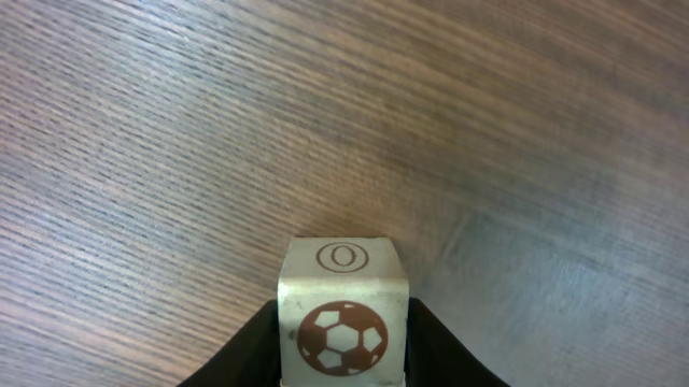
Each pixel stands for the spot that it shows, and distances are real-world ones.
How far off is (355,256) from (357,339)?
0.021 metres

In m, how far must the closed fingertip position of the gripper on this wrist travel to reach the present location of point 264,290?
0.031

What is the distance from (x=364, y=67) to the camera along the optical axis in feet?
0.321

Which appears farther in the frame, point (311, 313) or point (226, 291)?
point (226, 291)

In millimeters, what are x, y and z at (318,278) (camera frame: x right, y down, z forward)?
(-6, 20, 81)

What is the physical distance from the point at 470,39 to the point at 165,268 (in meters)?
0.115

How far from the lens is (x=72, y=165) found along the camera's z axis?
0.336ft

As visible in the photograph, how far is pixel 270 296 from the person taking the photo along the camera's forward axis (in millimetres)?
114

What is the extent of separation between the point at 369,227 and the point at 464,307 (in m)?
0.043

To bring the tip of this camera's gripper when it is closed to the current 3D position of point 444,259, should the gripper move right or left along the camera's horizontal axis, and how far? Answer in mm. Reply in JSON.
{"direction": "right", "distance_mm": 33}

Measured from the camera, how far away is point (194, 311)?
114mm

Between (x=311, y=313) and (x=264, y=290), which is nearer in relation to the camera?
(x=311, y=313)

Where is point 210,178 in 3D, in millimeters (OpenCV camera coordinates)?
(-40, -5, 104)

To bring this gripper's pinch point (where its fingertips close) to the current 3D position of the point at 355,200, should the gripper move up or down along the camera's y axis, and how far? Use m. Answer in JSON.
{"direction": "up", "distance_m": 0.032}

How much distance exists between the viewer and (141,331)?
116 millimetres

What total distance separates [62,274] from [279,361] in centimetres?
7.9

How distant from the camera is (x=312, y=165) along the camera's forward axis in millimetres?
104

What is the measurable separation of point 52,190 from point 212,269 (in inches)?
2.08

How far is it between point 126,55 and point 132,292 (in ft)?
0.239

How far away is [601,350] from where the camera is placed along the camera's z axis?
0.122 meters

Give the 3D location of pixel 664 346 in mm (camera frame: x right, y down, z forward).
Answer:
(112, 54, 122)

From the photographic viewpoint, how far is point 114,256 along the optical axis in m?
0.109

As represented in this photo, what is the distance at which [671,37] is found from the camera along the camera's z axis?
0.321ft

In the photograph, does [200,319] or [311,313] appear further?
[200,319]

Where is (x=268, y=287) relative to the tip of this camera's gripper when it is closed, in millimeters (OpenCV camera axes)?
(-24, -4, 18)
